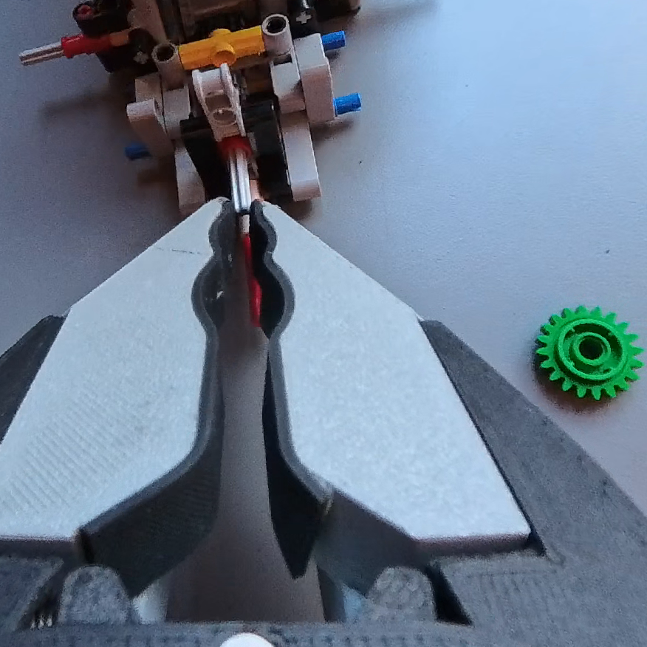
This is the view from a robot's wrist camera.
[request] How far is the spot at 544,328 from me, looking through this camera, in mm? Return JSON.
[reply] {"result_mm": 151}
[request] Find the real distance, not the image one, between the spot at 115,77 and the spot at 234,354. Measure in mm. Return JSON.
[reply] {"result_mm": 109}
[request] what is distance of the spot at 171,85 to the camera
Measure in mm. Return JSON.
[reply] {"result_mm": 161}
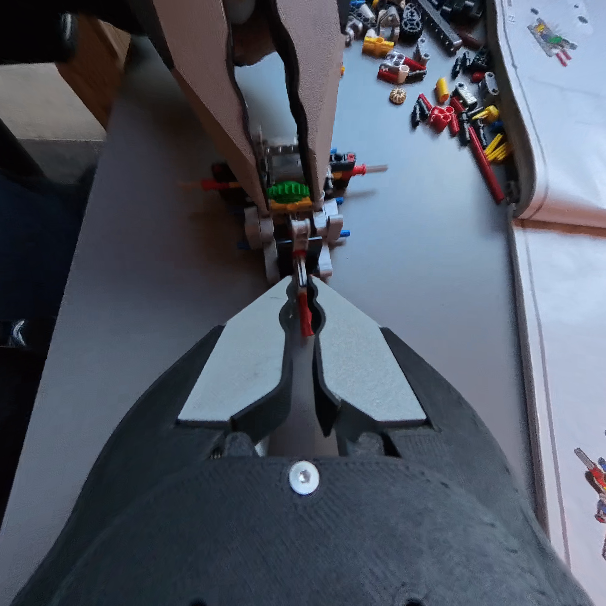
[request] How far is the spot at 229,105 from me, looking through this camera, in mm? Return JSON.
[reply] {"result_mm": 106}
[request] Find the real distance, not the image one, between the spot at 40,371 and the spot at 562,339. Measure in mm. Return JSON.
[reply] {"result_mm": 355}
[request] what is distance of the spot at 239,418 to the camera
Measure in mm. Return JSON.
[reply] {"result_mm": 64}
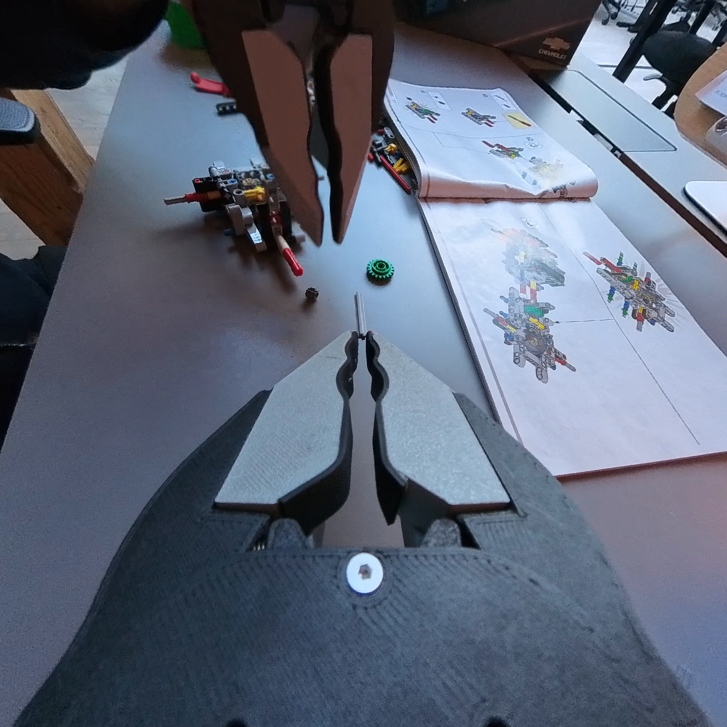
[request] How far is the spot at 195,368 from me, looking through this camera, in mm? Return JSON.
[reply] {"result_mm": 190}
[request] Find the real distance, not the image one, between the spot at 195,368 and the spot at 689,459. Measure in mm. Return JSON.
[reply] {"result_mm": 313}
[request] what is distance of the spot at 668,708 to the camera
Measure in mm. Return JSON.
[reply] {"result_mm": 40}
